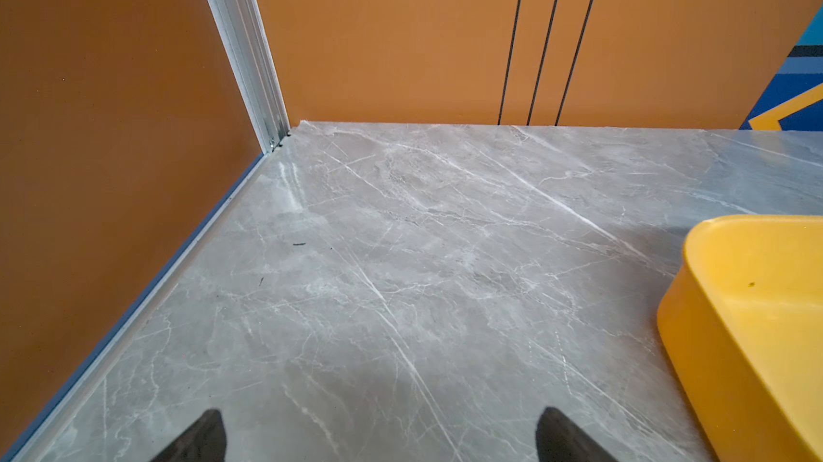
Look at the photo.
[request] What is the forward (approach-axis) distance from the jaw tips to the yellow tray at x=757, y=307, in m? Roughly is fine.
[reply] 0.11
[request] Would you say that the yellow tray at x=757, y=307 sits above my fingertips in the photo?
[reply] yes
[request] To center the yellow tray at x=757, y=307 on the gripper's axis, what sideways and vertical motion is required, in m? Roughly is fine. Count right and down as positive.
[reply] [0.26, 0.05]
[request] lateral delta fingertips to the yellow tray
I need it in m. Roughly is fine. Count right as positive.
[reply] 0.26
